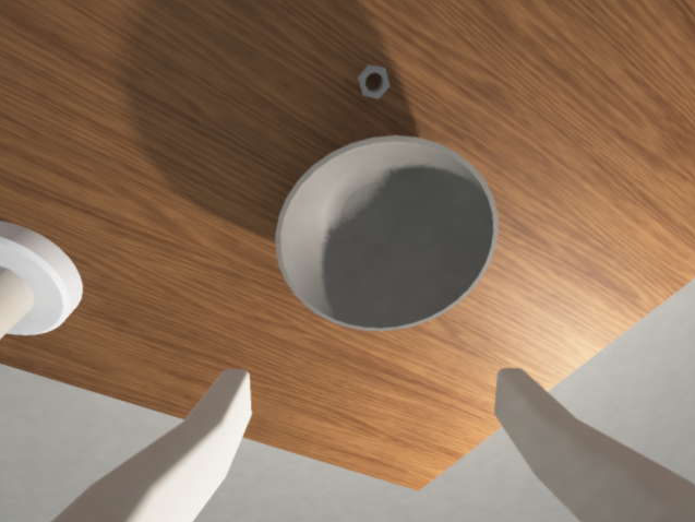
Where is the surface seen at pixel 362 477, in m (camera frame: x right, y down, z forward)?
(0.073, 1.041, 1.844)

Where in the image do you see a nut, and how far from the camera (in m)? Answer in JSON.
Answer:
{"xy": [382, 86], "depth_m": 0.221}

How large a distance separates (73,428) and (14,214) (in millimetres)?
1718

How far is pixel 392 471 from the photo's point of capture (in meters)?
0.45

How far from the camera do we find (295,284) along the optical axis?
0.25 meters

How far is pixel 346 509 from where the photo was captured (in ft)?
6.56

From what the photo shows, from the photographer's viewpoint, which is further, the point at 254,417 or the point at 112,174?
the point at 254,417

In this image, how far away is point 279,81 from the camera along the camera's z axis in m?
0.23

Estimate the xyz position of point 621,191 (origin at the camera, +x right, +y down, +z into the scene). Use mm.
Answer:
(194, -49, 272)

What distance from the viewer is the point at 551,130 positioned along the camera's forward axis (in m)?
0.25

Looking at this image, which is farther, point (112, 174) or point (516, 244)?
point (516, 244)

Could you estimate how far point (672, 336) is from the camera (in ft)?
4.67

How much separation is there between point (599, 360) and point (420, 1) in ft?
5.44

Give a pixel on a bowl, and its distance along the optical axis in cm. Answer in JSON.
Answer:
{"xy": [386, 233], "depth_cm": 27.7}

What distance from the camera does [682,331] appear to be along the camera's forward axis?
55.52 inches

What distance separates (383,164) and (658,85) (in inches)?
6.86

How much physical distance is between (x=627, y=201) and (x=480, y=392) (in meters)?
0.21

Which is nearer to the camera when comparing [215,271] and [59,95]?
[59,95]

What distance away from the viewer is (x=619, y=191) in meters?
0.27
